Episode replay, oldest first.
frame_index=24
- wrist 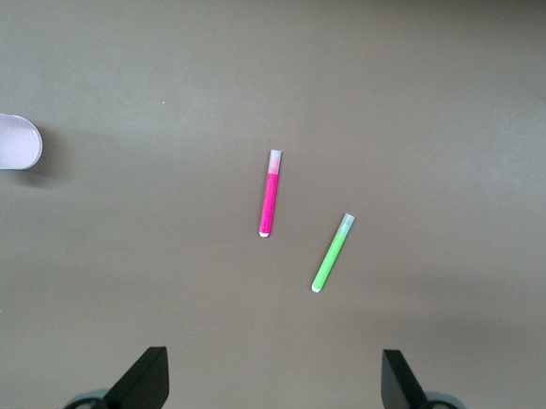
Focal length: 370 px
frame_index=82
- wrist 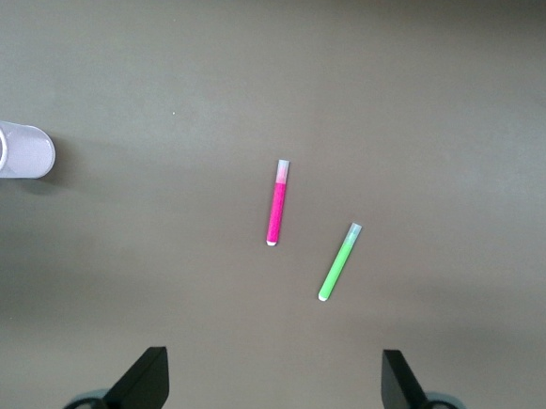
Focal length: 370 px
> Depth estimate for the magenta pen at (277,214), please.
55.9 cm
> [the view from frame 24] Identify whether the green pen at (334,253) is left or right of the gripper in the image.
Right
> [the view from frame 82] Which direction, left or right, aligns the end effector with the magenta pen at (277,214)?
Left
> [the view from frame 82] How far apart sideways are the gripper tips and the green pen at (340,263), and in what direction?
7.3 cm right
